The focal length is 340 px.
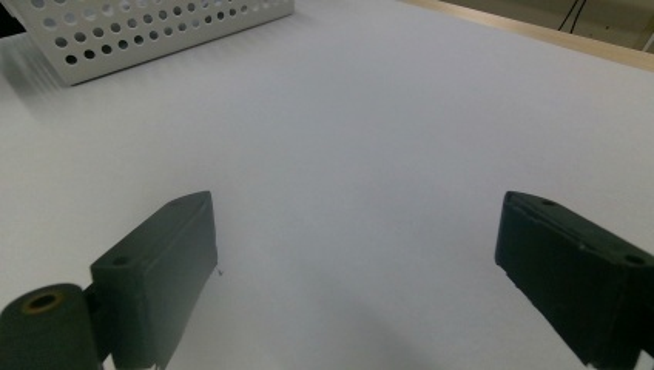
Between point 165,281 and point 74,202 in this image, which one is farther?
point 74,202

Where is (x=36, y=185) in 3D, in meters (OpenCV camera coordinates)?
(-0.190, 0.001, 0.218)

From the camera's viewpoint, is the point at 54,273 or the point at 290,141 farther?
the point at 290,141

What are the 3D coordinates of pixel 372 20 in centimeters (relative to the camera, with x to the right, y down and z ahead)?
(5.5, -19.6, 39.9)

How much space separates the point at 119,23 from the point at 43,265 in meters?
0.230

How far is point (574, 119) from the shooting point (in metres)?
0.252

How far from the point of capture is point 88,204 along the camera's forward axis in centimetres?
20.6

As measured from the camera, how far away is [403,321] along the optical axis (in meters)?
0.152

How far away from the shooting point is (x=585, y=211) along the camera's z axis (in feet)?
0.627

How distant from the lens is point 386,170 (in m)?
0.220

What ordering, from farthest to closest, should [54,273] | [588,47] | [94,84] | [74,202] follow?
[588,47]
[94,84]
[74,202]
[54,273]

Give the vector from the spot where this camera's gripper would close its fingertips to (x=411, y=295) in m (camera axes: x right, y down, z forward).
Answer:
(0.032, 0.047, 0.048)

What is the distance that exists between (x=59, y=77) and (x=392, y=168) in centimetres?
32.9

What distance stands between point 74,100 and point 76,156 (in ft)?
0.276

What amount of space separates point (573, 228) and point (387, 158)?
157mm

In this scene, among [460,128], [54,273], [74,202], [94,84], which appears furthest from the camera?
[94,84]

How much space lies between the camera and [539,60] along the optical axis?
31.8 cm

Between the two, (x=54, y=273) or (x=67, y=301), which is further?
(x=54, y=273)

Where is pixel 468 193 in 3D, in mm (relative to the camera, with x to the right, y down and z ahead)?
(86, 5, 204)

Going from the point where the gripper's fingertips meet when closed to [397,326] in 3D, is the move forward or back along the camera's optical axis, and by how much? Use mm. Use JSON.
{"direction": "forward", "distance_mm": 38}

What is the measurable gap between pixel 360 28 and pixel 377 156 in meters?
0.222

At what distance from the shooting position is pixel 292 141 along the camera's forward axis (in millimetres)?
243

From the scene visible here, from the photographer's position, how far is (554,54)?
0.326 m

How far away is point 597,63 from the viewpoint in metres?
0.311

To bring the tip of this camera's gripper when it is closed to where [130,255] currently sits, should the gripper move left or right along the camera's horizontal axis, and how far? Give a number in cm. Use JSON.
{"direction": "left", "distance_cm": 4.7}

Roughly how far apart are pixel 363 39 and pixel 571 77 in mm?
200

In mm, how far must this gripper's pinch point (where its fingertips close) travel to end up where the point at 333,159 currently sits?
119
